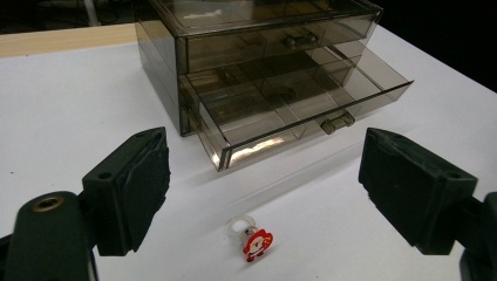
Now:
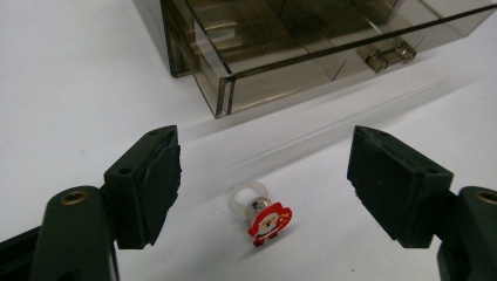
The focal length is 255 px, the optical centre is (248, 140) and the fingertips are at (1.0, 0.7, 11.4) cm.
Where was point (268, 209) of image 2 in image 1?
[256, 233]
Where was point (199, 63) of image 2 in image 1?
[202, 126]
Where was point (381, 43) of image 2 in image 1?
[330, 115]
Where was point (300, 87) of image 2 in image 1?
[277, 145]
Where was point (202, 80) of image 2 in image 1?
[204, 138]
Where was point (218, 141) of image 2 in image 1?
[217, 185]
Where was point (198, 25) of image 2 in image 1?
[202, 104]
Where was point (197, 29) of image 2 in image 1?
[201, 107]
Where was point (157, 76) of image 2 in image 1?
[169, 136]
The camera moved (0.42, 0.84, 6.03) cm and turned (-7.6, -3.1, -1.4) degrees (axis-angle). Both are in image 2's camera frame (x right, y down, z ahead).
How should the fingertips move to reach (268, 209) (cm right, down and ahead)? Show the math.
Match in image 1: (256, 233)
Lens distortion: small
Without the rotation = (256, 233) rotated by (7.6, 3.1, 1.4) degrees = (268, 197)
Disparity in y = 197 - 209 = -12 px
Pixels from centre = 197 - 140 = 57 px
Depth = (focal length * move down - pixels from centre * move ahead) / disparity = (255 * 0.84 - 57 * 6.03) / (-12) = (214.2 - 343.71) / (-12) = -129.51 / (-12) = 10.8 cm
Right of the camera = (x - centre x) * depth / focal length = (268 - 248) * 10.8 / 255 = 0.8 cm
Down from the camera = (y - centre y) * depth / focal length = (209 - 140) * 10.8 / 255 = 2.9 cm
Offset = (right, down, depth) - fingertips = (0.8, 2.9, 10.8) - (1.0, 0.7, 11.4) = (-0.2, 2.2, -0.6) cm
Would the fingertips close on that exact spot? no
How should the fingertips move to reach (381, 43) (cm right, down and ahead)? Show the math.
Match in image 1: (330, 115)
Lens distortion: small
Without the rotation = (330, 115) rotated by (7.6, 3.1, 1.4) degrees = (349, 82)
Disparity in y = 82 - 43 = 39 px
Pixels from centre = 82 - 140 = -58 px
Depth = (focal length * move down - pixels from centre * move ahead) / disparity = (255 * 0.84 - (-58) * 6.03) / 39 = (214.2 - (-349.74)) / 39 = 563.94 / 39 = 14.5 cm
Right of the camera = (x - centre x) * depth / focal length = (381 - 248) * 14.5 / 255 = 7.6 cm
Down from the camera = (y - centre y) * depth / focal length = (43 - 140) * 14.5 / 255 = -5.5 cm
Offset = (right, down, depth) - fingertips = (7.6, -5.5, 14.5) - (1.0, 0.7, 11.4) = (6.6, -6.2, 3.1) cm
Would the fingertips close on that exact spot? no
